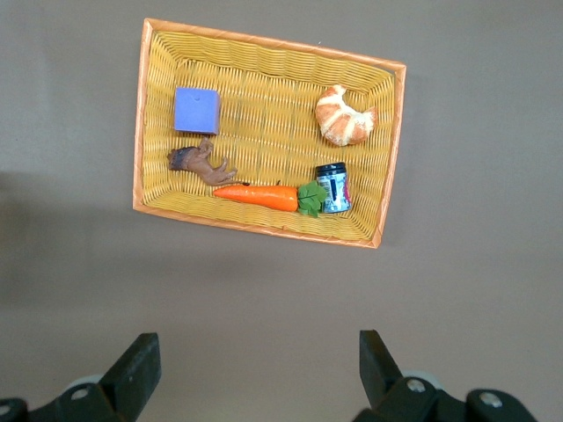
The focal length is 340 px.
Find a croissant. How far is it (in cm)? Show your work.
Location: (345, 127)
Edge pixels: (317, 102), (368, 134)
Apparent size = √((368 - 317)² + (134 - 102)²) = 60 px
Actual size ≈ 9.6 cm
Depth = focal length × actual size / apparent size = 340 × 9.6 / 60 = 54.4 cm
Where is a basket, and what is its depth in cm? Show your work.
Location: (270, 81)
Edge pixels: (136, 115), (396, 157)
Apparent size = √((396 - 136)² + (157 - 115)²) = 263 px
Actual size ≈ 39.4 cm
Depth = focal length × actual size / apparent size = 340 × 39.4 / 263 = 50.9 cm
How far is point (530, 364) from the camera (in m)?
0.63
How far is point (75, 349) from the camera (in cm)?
60.2
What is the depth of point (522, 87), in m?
0.57
